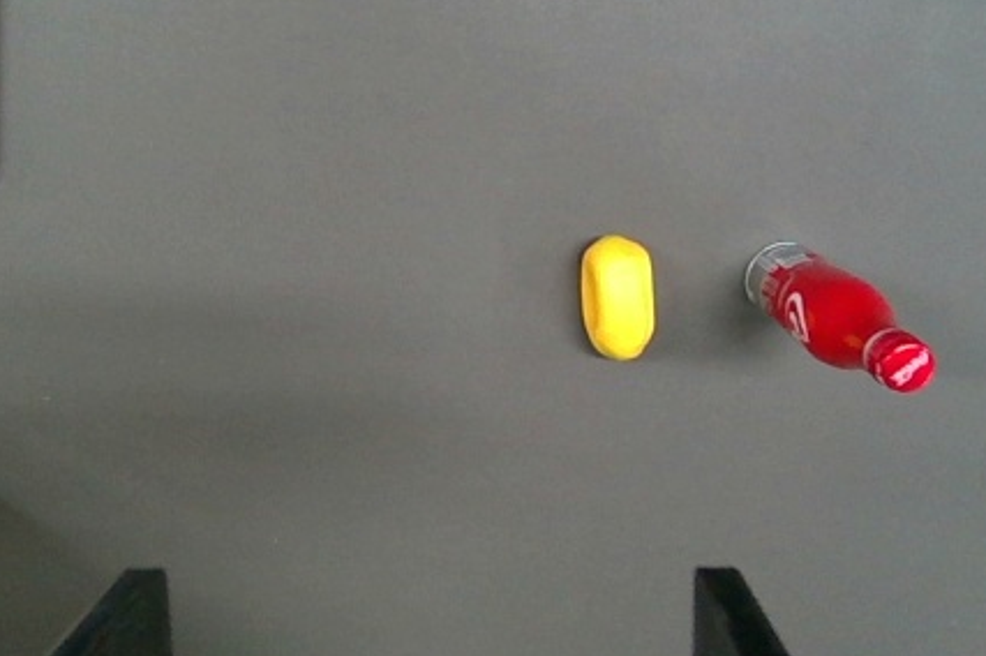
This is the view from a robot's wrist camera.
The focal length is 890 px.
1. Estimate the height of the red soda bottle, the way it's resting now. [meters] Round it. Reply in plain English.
It's 0.18 m tall.
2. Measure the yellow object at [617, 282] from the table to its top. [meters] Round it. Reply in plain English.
It stands 0.05 m high.
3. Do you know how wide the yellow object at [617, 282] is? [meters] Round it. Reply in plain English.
0.05 m wide.
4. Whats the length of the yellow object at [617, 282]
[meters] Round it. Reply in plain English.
Approximately 0.08 m.
